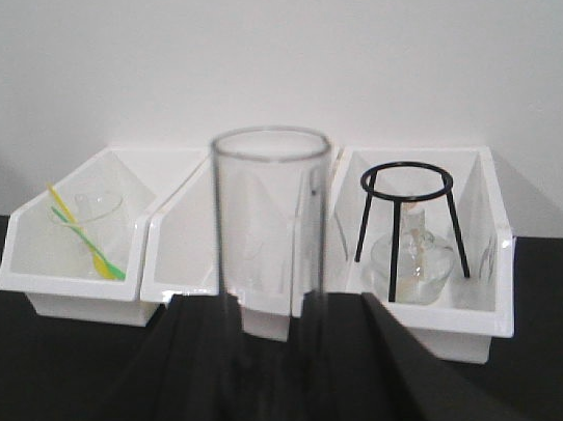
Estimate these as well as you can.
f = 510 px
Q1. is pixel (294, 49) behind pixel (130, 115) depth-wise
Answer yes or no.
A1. No

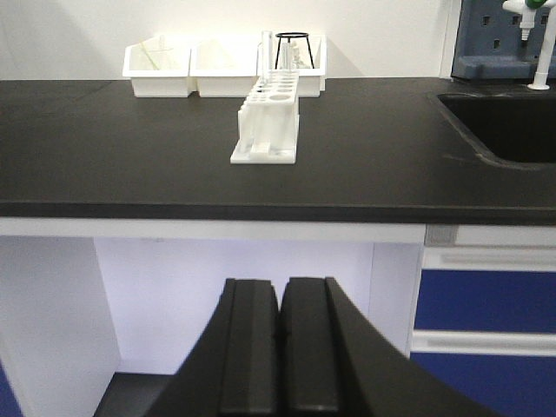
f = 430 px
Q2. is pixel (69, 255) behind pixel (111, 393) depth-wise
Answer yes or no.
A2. No

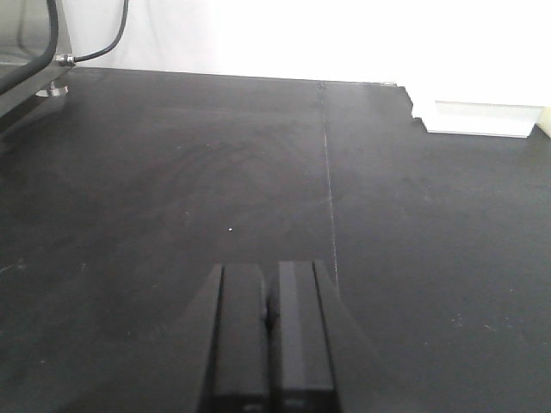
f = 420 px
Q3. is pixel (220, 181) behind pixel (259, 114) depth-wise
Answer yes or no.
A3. No

